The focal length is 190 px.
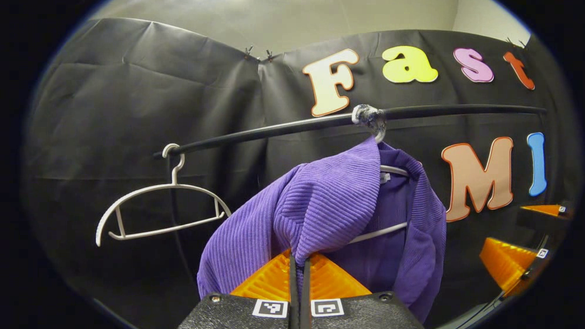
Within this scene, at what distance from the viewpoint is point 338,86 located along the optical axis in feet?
2.157

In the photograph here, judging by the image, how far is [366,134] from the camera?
0.619 meters

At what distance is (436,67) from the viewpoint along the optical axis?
469 millimetres

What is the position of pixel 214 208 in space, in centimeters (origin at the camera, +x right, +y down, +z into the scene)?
(-26.3, 16.9, 57.4)

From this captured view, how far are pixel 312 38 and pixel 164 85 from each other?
2.514ft

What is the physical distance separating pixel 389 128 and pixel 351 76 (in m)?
0.279

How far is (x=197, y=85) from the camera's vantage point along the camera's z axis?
547 mm

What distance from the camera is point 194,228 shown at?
50.6cm

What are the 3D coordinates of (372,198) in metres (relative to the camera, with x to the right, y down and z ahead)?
(0.061, 0.030, 0.131)

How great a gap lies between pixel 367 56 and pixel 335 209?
77.2 cm

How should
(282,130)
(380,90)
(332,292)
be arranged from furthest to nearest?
(380,90)
(282,130)
(332,292)

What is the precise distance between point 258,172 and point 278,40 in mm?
849

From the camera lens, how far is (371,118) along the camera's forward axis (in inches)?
8.61

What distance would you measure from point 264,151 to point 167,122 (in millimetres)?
432

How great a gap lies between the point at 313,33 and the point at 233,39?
1.463 ft

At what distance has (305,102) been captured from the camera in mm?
733

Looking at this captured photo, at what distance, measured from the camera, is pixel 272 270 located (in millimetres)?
103

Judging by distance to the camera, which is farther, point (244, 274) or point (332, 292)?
point (244, 274)

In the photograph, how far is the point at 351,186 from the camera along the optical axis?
0.138m

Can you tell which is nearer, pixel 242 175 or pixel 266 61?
pixel 242 175

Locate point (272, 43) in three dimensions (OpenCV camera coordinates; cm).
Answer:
(-12.1, -78.8, 86.8)

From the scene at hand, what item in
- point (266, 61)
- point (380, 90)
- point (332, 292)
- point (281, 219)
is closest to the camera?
point (332, 292)

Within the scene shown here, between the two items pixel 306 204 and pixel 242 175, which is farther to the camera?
pixel 242 175
